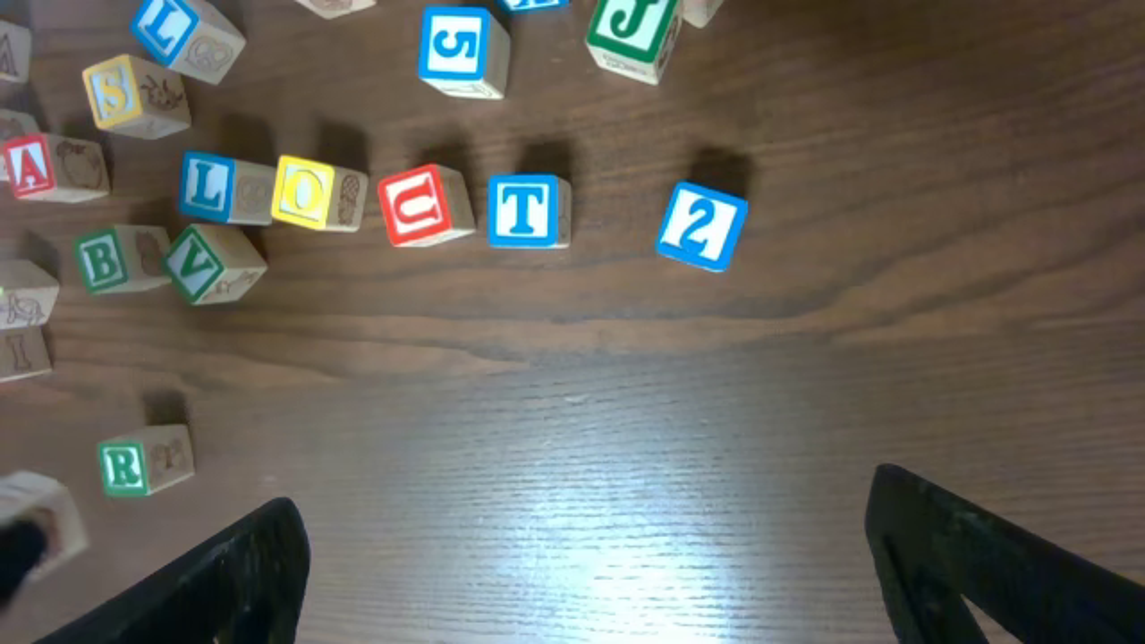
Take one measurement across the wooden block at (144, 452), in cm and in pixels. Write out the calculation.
Physical span ~ 3.5 cm
Edges: (141, 430), (152, 493)
Apparent span = sqrt((152 - 141)**2 + (493 - 430)**2) = 64 px
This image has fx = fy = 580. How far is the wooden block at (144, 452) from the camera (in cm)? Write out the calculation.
Distance from the camera = focal length * physical span / apparent span = 580 * 3.5 / 64 = 31.7 cm
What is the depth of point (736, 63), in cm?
25.0
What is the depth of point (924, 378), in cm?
24.8
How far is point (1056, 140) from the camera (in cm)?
22.8
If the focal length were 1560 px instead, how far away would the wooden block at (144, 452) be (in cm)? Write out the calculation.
Distance from the camera = focal length * physical span / apparent span = 1560 * 3.5 / 64 = 85.3 cm
